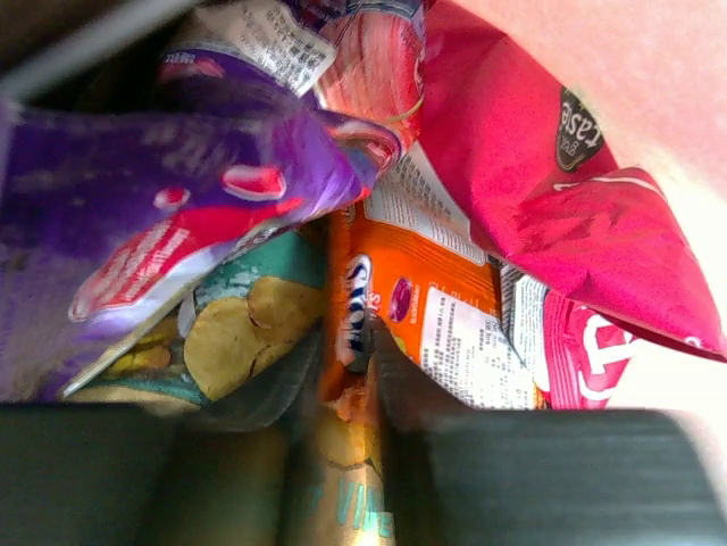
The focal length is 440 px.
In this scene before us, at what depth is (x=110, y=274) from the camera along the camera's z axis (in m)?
0.089

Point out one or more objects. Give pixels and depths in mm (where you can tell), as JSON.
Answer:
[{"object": "purple packet", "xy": [172, 217], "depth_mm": 90}, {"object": "chips packet", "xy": [233, 334]}, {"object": "orange snack packet", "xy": [432, 313], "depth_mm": 150}]

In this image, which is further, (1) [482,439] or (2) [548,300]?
(2) [548,300]

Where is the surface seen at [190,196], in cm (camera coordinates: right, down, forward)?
(-3.7, -1.7, 9.1)

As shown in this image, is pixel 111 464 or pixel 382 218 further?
pixel 382 218

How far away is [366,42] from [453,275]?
0.262 feet

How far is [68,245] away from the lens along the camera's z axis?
0.090m

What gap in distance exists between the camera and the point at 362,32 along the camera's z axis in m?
0.115

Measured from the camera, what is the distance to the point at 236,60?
104mm

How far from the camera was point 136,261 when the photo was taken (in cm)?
8.9

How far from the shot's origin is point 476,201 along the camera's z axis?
0.147m

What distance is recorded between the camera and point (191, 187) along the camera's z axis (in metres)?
0.091

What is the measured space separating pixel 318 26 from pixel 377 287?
75 millimetres

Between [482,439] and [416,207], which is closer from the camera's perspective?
[482,439]

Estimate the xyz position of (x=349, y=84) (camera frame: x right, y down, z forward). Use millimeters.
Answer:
(-6, -49, 114)

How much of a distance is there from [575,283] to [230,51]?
12.4 cm

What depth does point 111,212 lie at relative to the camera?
0.296 ft

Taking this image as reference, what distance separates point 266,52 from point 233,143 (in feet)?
0.104
